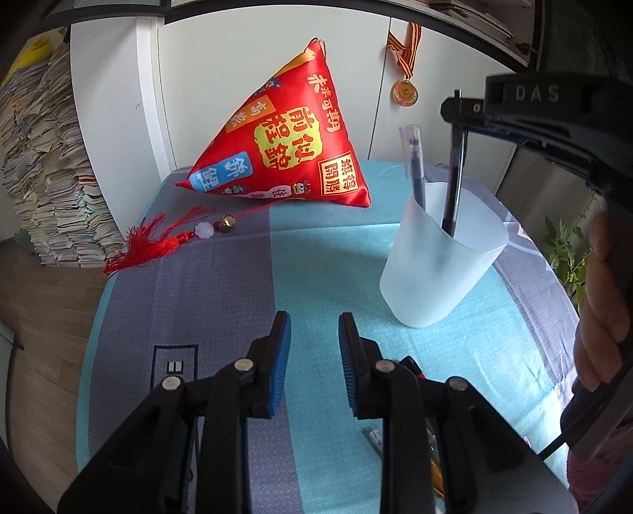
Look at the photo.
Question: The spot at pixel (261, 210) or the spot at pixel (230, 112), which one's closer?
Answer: the spot at pixel (261, 210)

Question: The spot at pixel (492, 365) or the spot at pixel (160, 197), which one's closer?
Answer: the spot at pixel (492, 365)

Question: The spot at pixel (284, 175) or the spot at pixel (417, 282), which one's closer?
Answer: the spot at pixel (417, 282)

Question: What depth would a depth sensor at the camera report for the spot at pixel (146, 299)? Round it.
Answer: ~18 cm

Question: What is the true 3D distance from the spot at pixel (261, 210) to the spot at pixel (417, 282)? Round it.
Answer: ~19 cm

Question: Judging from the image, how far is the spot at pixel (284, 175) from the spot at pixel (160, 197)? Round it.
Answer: ~20 cm

